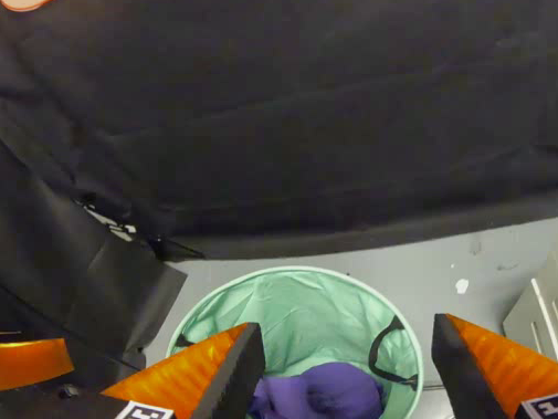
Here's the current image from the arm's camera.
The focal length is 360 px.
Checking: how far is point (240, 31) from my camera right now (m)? 0.613 m
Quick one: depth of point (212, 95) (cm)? 73.6 cm
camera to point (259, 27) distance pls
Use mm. 606 mm
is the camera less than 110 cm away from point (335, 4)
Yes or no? Yes
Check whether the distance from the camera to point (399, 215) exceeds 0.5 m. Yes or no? Yes
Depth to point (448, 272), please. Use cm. 111.8 cm
